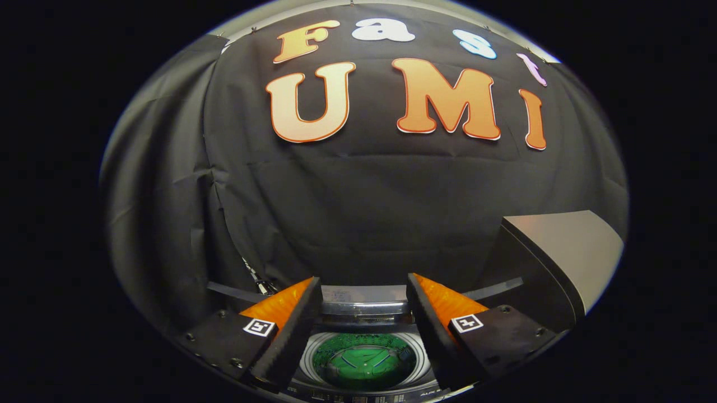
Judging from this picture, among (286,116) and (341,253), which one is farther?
(341,253)

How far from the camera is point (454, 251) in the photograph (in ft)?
2.22

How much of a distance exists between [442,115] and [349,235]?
1.980 ft

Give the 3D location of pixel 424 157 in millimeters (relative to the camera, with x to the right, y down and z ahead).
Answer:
(200, -177, 547)

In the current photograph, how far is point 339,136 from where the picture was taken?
54.5 cm

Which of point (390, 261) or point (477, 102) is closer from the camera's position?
point (477, 102)

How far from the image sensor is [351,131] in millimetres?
535

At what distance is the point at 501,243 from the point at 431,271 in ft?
1.84

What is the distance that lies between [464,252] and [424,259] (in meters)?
0.19

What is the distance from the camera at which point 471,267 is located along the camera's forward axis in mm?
709

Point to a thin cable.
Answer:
(255, 277)

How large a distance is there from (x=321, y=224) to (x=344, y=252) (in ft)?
0.56

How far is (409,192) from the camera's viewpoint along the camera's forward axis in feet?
1.97

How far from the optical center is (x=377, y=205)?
631mm

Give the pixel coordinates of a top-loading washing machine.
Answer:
(364, 386)

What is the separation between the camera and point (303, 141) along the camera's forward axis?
56.2 cm

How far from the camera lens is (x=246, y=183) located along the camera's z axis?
625mm

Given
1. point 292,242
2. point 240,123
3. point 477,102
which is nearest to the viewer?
point 477,102

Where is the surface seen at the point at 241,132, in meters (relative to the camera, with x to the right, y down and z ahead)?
(-0.499, -0.335, 0.551)
